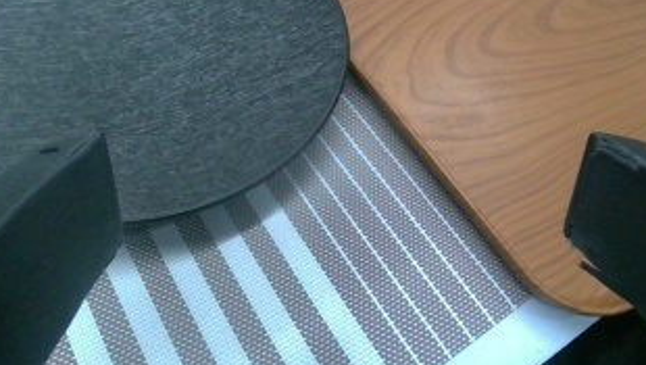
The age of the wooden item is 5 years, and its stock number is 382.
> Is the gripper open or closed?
The gripper is open.
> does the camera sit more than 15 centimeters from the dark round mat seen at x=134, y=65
Yep.
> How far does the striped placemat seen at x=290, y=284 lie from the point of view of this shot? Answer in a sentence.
The range from the camera to the striped placemat seen at x=290, y=284 is 19.2 centimeters.
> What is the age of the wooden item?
The age of the wooden item is 5 years.
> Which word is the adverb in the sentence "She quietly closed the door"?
The adverb in the sentence is "quietly".
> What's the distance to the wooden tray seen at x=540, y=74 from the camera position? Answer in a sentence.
The wooden tray seen at x=540, y=74 sits 25.8 centimeters from the camera.
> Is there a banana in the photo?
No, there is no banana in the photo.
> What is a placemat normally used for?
A placemat is normally used to protect a table's surface beneath dishes and cutlery.
